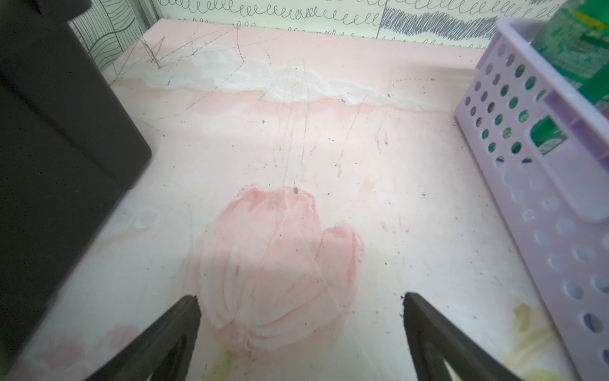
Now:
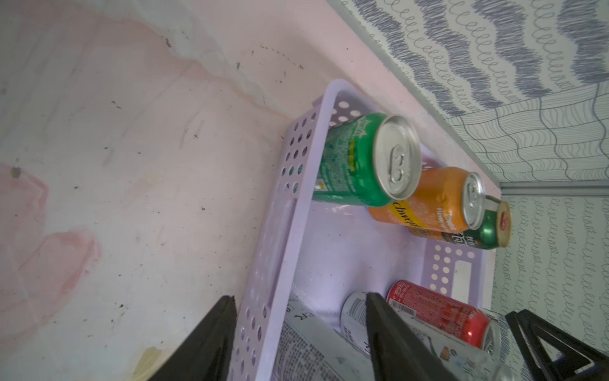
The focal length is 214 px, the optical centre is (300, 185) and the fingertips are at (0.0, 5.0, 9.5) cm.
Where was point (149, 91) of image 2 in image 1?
[345, 127]
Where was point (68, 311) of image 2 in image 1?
[359, 300]
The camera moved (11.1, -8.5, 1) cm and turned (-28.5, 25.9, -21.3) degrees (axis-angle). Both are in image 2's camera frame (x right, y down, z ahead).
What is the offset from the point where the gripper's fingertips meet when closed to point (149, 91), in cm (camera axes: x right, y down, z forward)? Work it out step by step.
In image 1: (345, 127)
Lens distortion: small
With the camera's turn undone = (345, 127) rotated by (28.5, -25.9, 21.3) degrees = (293, -6)
Disparity in x = 293 - 149 = 144 px
Pixels from centre = 293 - 300 = -7 px
Depth = (focal length * move right - pixels from centre * move ahead) / disparity = (214 * 11.1 - (-7) * 1) / 144 = (2375.4 - (-7)) / 144 = 2382.4 / 144 = 16.5 cm
Right of the camera ~ -11.7 cm
Down from the camera ~ -6.8 cm
From the fingertips = (right, down, depth) - fingertips = (-11.7, -6.8, 16.5) - (0.0, 5.0, 9.5) = (-11.7, -11.8, 7.0) cm
Is that point where the fingertips would close? no
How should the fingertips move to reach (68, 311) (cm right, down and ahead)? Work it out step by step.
In image 1: (359, 300)
Lens distortion: small
With the camera's turn undone = (359, 300) rotated by (28.5, -25.9, 21.3) degrees = (237, 180)
Disparity in x = 237 - 68 = 169 px
Pixels from centre = 237 - 300 = -63 px
Depth = (focal length * move right - pixels from centre * move ahead) / disparity = (214 * 11.1 - (-63) * 1) / 169 = (2375.4 - (-63)) / 169 = 2438.4 / 169 = 14.4 cm
Right of the camera ~ -15.7 cm
Down from the camera ~ 8.0 cm
From the fingertips = (right, down, depth) - fingertips = (-15.7, 8.0, 14.4) - (0.0, 5.0, 9.5) = (-15.7, 3.0, 4.9) cm
Is that point where the fingertips would close? no
